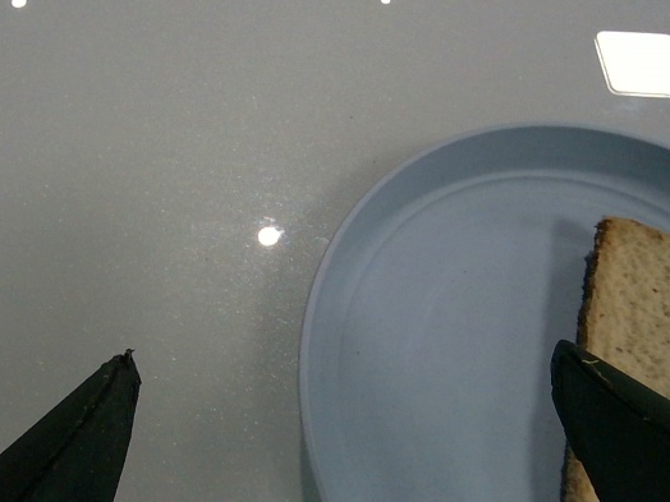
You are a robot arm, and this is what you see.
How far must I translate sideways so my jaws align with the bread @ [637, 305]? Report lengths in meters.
right by 0.109

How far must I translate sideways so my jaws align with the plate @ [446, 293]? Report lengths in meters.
right by 0.053

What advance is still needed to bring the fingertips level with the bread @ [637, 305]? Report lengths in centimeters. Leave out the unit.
5.7

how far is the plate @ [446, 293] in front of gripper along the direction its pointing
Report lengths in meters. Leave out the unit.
0.079

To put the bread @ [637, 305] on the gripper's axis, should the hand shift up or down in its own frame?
down

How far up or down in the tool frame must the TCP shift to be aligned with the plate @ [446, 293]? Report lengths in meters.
down by 0.044

